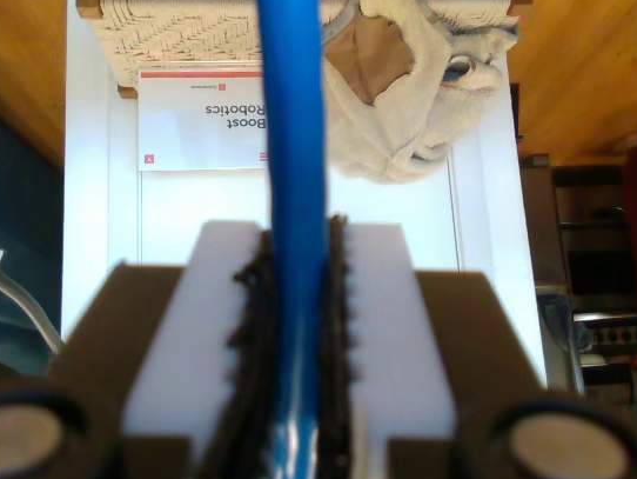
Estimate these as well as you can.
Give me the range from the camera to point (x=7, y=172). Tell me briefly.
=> From the viewpoint of this photo, point (x=7, y=172) is 2.74 m away.
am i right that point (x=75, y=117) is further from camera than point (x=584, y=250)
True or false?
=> False
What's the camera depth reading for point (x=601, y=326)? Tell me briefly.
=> The estimated depth of point (x=601, y=326) from the camera is 3.78 m.
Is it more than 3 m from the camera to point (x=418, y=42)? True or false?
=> False
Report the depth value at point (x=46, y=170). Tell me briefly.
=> The estimated depth of point (x=46, y=170) from the camera is 3.06 m.
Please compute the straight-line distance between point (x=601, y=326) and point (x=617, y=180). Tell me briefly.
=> Straight-line distance, point (x=601, y=326) to point (x=617, y=180): 0.79 m.
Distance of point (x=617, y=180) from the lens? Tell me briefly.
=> The distance from the camera to point (x=617, y=180) is 3.87 m.
